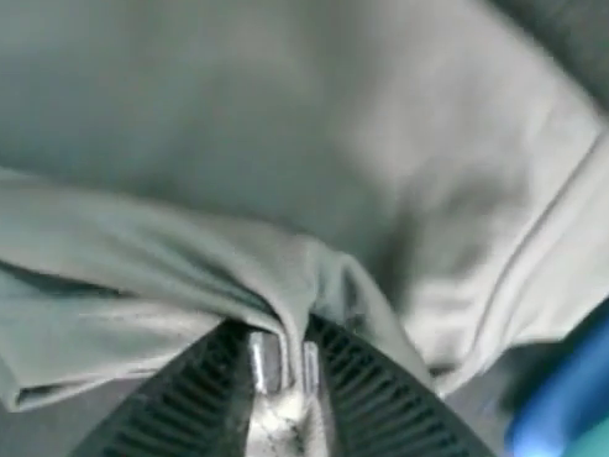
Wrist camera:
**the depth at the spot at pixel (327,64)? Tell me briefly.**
14.6 cm from the camera.

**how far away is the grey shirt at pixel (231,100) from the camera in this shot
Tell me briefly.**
Depth: 14.8 cm.

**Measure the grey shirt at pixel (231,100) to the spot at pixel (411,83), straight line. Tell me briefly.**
They're about 4.8 cm apart.

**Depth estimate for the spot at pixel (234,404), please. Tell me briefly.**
Maybe 10.0 cm.

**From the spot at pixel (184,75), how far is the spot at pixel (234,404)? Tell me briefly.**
~8.7 cm

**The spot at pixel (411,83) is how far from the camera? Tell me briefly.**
Estimated at 14.7 cm.

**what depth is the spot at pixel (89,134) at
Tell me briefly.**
I'd say 15.0 cm.

